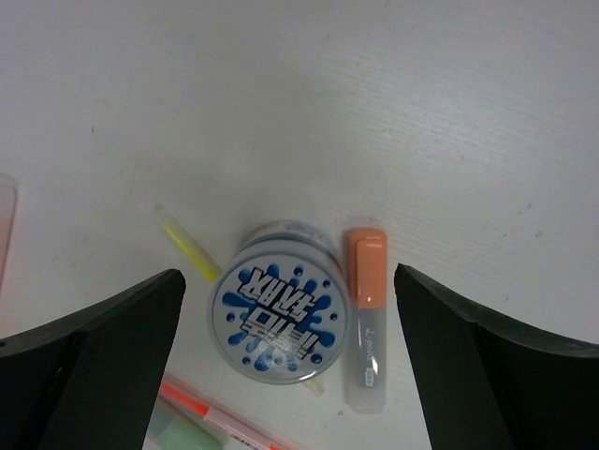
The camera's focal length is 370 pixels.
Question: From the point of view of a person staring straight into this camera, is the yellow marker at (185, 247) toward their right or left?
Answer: right

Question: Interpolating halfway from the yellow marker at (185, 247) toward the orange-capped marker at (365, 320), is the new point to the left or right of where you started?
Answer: right

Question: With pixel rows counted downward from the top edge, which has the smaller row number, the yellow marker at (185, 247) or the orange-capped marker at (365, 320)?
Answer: the yellow marker

